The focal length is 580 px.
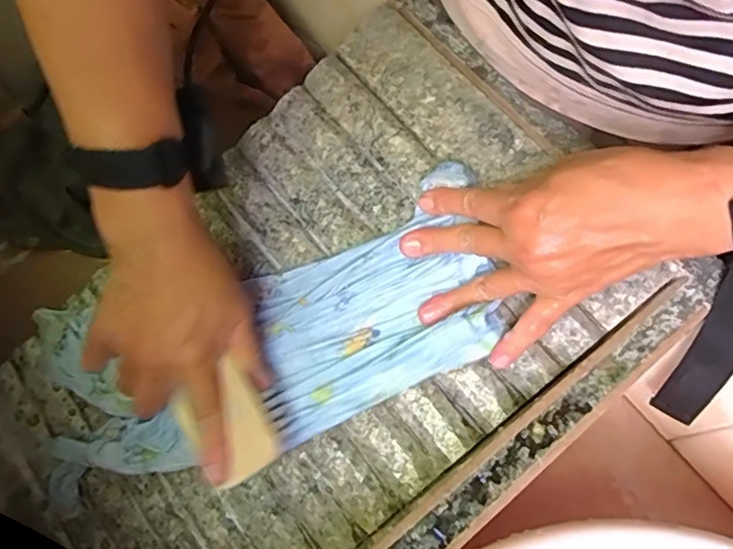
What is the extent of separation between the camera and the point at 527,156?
414 millimetres

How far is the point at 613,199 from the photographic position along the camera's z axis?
31.4 centimetres

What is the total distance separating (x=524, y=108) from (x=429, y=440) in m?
0.256

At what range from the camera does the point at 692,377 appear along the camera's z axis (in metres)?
0.418

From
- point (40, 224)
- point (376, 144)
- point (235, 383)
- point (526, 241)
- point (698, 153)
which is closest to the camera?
point (698, 153)

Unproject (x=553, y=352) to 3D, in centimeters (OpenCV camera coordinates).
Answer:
(12.6, 5.3, 39.1)

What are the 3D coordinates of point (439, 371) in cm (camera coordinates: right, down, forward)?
(5.1, 6.7, 40.3)

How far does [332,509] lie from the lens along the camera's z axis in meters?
0.409

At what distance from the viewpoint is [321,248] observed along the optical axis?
0.445 meters

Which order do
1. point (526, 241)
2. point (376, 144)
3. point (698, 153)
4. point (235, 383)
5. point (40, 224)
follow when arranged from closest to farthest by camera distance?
point (698, 153) → point (526, 241) → point (235, 383) → point (376, 144) → point (40, 224)

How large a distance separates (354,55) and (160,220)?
21.3 centimetres

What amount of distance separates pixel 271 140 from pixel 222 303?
15.5 centimetres

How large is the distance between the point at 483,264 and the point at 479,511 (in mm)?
159

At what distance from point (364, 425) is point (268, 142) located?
0.769ft

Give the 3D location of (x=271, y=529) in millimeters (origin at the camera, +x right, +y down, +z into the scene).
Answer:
(-68, 183, 416)

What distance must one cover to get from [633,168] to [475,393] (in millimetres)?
177

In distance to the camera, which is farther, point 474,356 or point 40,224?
point 40,224

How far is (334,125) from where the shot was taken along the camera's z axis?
1.501 feet

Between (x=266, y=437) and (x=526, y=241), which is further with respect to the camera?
(x=266, y=437)

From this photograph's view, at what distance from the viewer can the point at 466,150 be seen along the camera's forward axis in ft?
1.399

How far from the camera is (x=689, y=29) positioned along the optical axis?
29.0 centimetres

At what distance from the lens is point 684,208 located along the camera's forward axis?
0.293 metres
